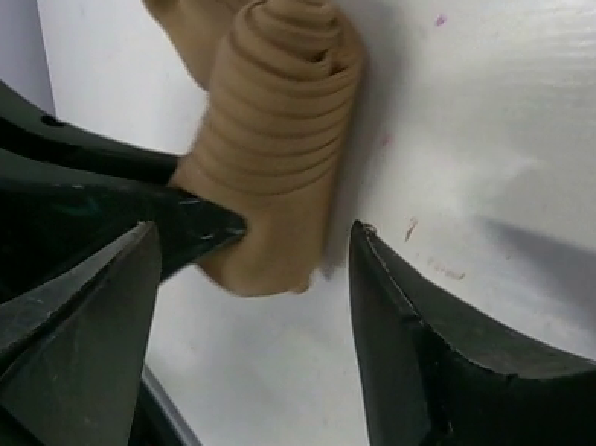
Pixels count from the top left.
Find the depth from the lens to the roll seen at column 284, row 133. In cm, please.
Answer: approx. 17.2 centimeters
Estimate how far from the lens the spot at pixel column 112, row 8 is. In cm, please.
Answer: approx. 39.7 centimeters
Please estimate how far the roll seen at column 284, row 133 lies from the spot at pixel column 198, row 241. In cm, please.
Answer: approx. 5.0 centimeters
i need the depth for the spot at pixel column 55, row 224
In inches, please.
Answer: approx. 7.7 inches
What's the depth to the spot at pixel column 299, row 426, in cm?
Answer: approx. 28.3 centimeters
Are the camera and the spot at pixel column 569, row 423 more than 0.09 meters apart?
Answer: no
